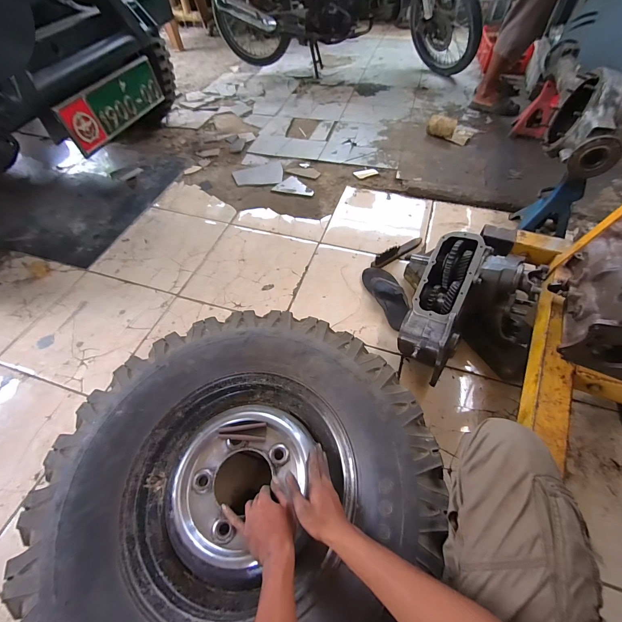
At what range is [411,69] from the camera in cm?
195.1

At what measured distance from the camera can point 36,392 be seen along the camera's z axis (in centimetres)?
86.1

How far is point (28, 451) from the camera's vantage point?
2.457 feet

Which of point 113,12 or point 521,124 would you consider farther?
point 521,124

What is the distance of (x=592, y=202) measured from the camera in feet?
4.178

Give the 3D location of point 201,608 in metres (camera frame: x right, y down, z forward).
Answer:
(-0.177, 0.483, 0.474)

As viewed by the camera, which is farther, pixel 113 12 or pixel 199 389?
pixel 113 12

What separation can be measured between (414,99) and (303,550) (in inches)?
84.29

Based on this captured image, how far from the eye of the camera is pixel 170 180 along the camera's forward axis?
4.626ft

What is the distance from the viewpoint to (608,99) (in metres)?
0.889

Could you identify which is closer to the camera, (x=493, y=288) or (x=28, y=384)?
(x=493, y=288)

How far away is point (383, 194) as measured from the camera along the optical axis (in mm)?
1323

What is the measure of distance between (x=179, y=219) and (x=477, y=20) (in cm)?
176.9

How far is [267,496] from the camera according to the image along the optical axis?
0.533m

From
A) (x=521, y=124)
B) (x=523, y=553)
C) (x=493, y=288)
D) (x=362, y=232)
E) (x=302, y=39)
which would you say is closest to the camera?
(x=523, y=553)

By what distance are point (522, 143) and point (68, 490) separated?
2.056 m

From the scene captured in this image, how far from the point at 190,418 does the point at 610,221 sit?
111.1 centimetres

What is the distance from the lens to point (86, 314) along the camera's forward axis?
1011 mm

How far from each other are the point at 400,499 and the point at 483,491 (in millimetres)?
134

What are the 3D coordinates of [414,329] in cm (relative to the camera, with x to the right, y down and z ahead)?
(28.3, 5.2, 79.7)

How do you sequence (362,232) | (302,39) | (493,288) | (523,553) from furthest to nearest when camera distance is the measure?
(302,39) → (362,232) → (493,288) → (523,553)

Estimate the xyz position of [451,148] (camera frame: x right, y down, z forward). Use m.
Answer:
(0.698, -0.800, 1.472)

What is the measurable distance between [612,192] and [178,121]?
2119mm
